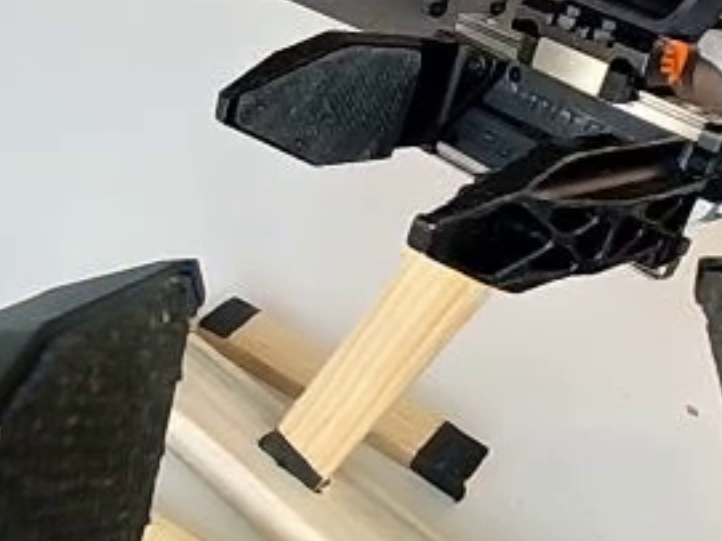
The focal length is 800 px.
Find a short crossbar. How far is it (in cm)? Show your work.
Pixel: (374, 366)
Endpoints: (342, 340), (405, 393)
Span in pixels = sqrt((405 - 342)**2 + (393 - 340)**2) = 82 px
True span ~ 2.6 cm
Depth = focal length * true span / span in pixels = 800 * 2.6 / 82 = 25.4 cm
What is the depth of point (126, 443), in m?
0.080
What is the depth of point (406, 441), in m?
0.322
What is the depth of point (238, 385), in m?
0.308
